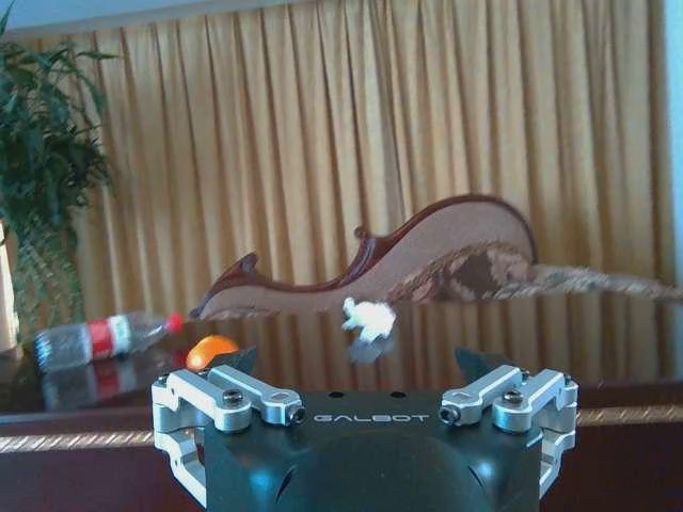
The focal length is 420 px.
Tell me the distance between the bottle @ (77, 344) and the red label @ (100, 335). Give it in cm. Return JSON.
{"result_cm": 3.3}
Is the breadth of the bottle @ (77, 344) smaller than 10 centimetres? Return JSON.
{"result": true}
